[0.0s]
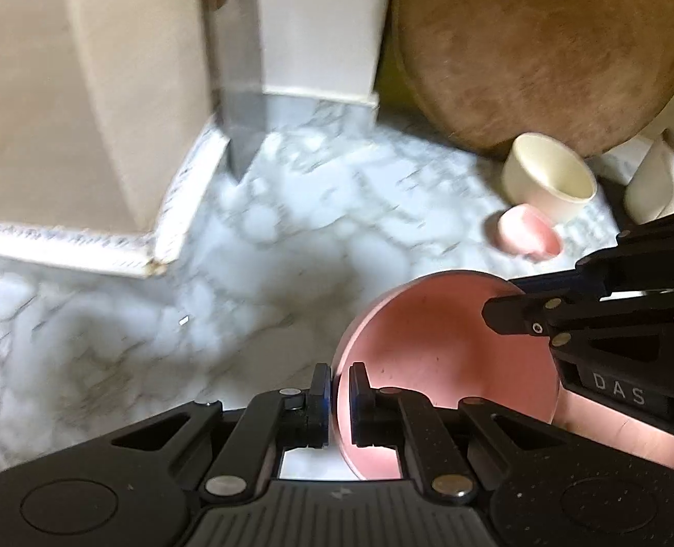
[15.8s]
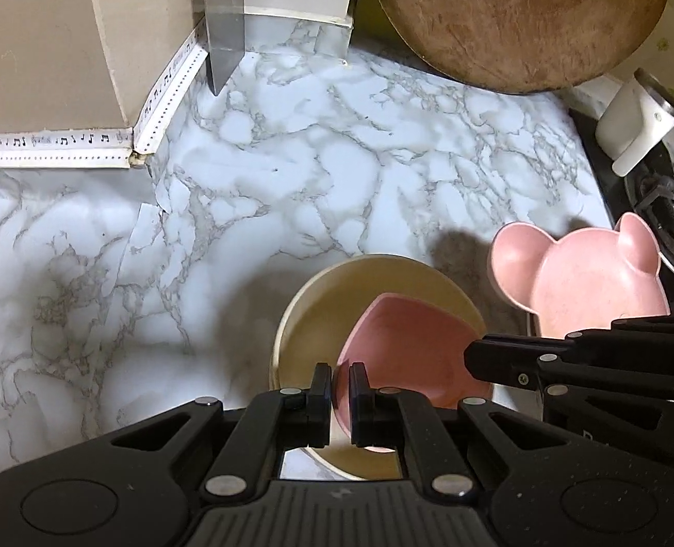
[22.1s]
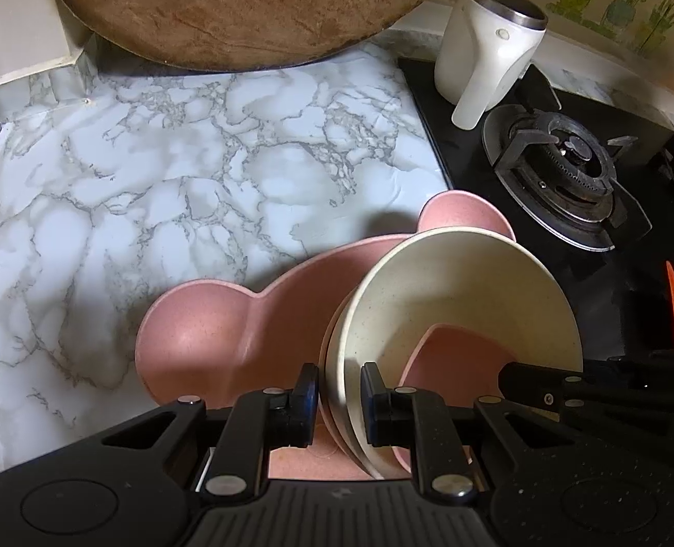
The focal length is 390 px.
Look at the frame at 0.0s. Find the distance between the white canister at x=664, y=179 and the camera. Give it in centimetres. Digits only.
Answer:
34.8
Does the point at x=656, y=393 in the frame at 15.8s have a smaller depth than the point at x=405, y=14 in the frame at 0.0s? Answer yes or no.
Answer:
Yes
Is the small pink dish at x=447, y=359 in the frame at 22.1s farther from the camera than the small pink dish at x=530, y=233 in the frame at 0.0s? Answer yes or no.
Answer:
No
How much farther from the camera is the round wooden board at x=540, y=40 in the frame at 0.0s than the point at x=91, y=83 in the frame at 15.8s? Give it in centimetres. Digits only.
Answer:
10.8
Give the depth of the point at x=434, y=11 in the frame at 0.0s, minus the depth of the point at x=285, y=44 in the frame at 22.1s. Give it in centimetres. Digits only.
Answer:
-5.5
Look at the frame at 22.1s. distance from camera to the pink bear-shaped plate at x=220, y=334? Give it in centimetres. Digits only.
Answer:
20.4
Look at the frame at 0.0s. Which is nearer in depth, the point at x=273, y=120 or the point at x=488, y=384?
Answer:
point at x=488, y=384
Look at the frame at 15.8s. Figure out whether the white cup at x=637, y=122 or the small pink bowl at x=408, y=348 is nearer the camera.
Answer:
small pink bowl
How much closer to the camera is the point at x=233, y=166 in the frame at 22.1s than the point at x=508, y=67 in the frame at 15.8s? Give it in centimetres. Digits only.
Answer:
11.0
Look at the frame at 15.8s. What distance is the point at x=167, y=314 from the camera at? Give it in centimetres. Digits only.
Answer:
26.2
